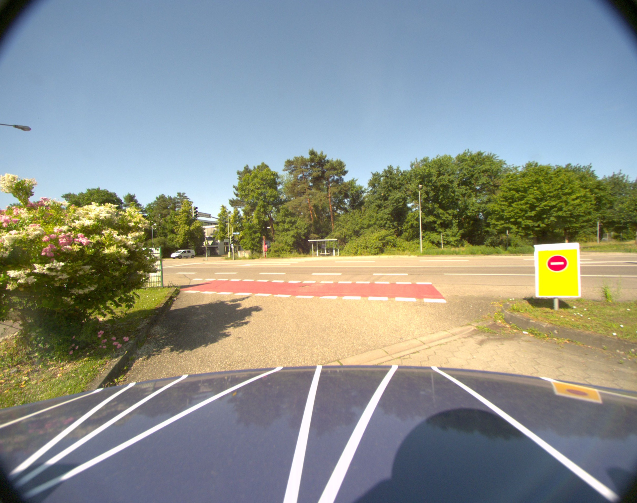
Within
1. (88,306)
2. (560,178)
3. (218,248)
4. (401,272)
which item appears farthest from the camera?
(218,248)

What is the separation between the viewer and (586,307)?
4753 mm

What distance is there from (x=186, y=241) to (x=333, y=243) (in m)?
39.8

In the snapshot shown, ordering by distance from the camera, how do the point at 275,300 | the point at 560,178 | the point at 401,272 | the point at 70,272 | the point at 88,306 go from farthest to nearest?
the point at 560,178, the point at 401,272, the point at 275,300, the point at 88,306, the point at 70,272

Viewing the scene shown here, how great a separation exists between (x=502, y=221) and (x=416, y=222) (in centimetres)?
968

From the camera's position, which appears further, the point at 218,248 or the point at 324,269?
the point at 218,248

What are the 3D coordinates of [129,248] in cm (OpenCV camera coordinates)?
(-286, -9, 335)

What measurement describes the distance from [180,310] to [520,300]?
30.1 ft

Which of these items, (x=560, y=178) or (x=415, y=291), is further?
(x=560, y=178)

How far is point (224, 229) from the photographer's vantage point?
61036 mm

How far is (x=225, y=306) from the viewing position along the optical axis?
646cm

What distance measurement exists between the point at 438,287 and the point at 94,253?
28.3 ft

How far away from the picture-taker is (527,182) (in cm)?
2286

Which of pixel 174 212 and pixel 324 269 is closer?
pixel 324 269

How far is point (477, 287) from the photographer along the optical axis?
746 cm

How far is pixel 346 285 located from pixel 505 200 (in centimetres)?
2620

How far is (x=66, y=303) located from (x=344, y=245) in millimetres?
34031

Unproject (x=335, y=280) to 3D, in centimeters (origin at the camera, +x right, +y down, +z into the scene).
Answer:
(69, 116, 984)

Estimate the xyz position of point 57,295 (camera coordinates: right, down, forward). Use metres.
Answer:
(-2.88, 0.46, 2.46)

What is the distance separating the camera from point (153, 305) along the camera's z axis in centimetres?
615

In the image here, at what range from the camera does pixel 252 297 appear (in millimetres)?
7472

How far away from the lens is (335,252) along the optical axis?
3296cm

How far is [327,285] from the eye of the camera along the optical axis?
8.92 m
